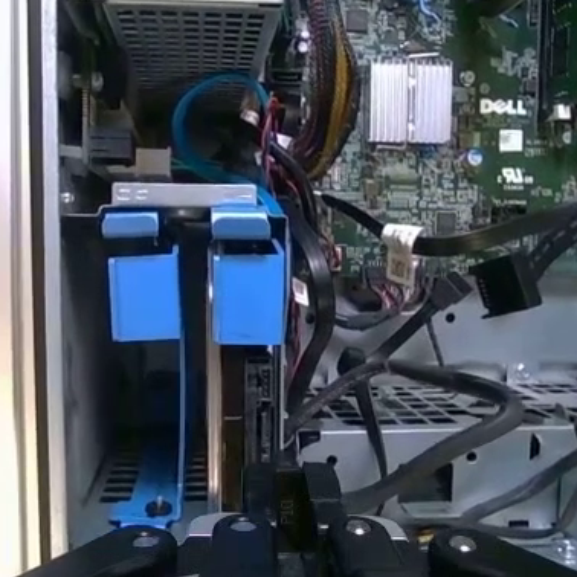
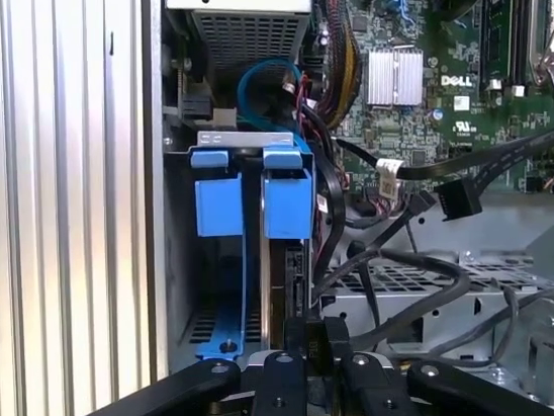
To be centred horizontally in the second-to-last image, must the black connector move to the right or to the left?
left
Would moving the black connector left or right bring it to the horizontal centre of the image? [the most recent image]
left
